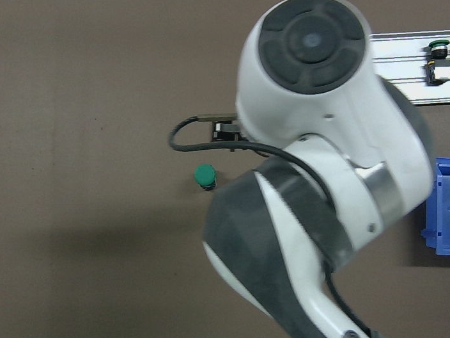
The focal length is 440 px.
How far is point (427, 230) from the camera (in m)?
0.82
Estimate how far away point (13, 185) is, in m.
0.84
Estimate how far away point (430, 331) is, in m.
0.83
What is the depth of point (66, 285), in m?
0.83
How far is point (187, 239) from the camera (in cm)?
84.4
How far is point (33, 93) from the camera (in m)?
0.86
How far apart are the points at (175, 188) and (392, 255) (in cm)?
43.8
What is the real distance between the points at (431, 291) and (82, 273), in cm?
66.8
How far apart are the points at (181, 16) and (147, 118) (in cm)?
21.7
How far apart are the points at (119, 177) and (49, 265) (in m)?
0.21
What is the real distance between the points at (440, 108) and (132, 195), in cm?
62.9
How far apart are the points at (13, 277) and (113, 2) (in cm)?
56.7
